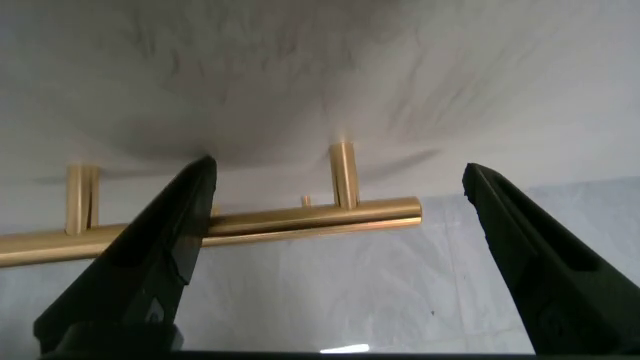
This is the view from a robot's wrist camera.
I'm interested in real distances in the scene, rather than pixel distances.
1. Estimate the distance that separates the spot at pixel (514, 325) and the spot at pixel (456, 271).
4.6 inches.
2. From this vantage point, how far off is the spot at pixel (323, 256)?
19.6 inches.
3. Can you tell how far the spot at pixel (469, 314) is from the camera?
19.7 inches.
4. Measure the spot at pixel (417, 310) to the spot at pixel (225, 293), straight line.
11.3 inches.
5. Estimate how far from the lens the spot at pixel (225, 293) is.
18.8 inches.
